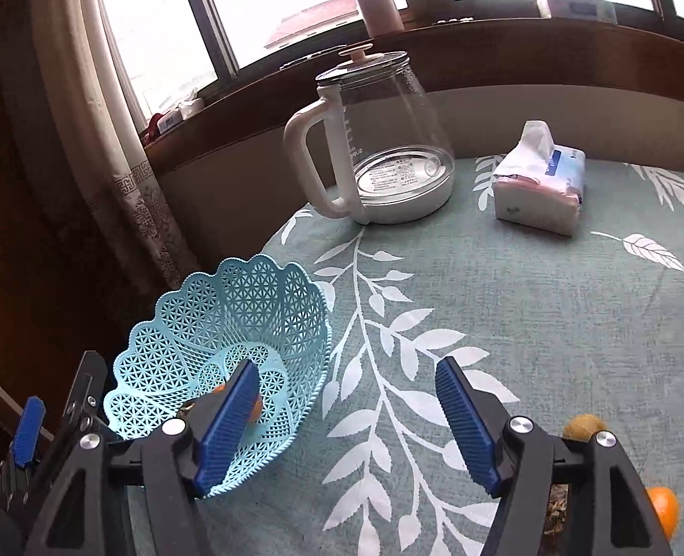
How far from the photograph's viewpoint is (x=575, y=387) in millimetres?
156

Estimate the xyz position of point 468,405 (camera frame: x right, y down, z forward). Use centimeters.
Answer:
(3.7, 3.8, 8.3)

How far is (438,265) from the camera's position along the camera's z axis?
11.11 inches

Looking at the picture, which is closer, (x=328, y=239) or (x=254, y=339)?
(x=254, y=339)

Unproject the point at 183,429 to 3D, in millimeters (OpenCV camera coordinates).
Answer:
(-43, 41, 70)

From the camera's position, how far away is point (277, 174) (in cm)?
68.2

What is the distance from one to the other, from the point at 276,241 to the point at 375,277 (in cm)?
16.6

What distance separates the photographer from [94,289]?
1.169m

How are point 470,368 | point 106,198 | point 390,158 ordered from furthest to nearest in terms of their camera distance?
point 106,198 > point 390,158 > point 470,368

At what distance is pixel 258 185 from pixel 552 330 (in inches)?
27.33

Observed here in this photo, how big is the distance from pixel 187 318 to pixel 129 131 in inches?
29.05

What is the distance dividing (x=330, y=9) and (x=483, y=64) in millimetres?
393

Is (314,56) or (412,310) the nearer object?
(412,310)

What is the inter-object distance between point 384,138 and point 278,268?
0.190m

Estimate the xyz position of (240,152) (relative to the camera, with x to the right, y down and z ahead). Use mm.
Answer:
(-242, -298, 680)

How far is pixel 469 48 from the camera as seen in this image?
374 millimetres

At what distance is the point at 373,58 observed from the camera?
27.8 cm

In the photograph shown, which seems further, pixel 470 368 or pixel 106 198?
pixel 106 198

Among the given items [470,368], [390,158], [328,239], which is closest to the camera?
[470,368]

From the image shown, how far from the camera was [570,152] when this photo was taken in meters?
0.277

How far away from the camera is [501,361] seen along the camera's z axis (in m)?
0.193

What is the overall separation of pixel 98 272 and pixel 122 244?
425mm

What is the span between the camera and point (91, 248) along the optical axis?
1019 mm
